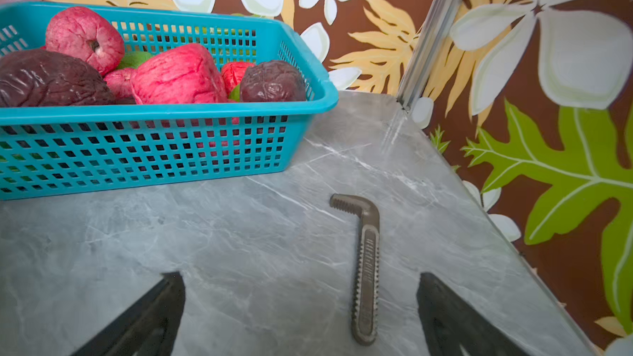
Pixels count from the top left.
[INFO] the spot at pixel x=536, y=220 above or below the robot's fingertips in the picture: above
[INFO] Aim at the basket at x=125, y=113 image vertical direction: up
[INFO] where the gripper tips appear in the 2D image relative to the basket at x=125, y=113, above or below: below
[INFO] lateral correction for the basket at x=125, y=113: left
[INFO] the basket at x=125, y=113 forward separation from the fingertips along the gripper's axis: 9 centimetres
